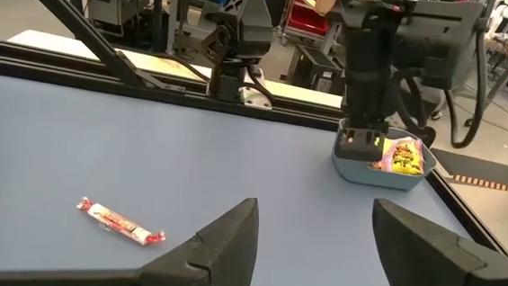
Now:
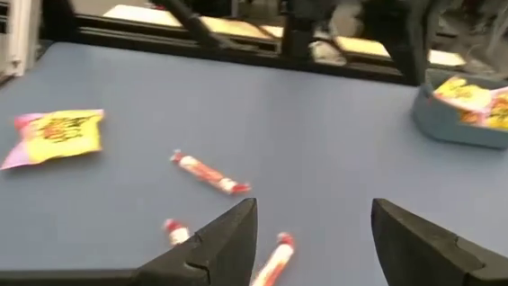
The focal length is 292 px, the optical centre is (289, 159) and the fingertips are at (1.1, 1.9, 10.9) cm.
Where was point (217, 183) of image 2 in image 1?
[129, 234]
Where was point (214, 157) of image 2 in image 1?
[127, 204]
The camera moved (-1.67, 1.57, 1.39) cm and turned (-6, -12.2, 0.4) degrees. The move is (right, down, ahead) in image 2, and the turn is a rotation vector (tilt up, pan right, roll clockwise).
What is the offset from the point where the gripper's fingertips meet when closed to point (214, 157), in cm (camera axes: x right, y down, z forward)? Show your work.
Same point in image 1: (127, 204)
Lens distortion: small
Corrected for the turn = (127, 204) rotated by (6, 12.2, -0.4) degrees = (202, 171)
Shift in y = 171 - 157 = 14 px
Pixels from centre = 171 - 159 = 12 px
Depth = (focal length * move down - pixels from centre * move ahead) / shift = (292 * 1.57 - 12 * 1.39) / 14 = (458.44 - 16.68) / 14 = 441.76 / 14 = 31.6 cm
Right of the camera = (x - centre x) * depth / focal length = (214 - 289) * 31.6 / 292 = -8.1 cm
Down from the camera = (y - centre y) * depth / focal length = (157 - 159) * 31.6 / 292 = -0.2 cm
Offset = (right, down, depth) - fingertips = (-8.1, -0.2, 31.6) - (1.1, 1.9, 10.9) = (-9.2, -2.1, 20.7) cm
Between the fingers? no
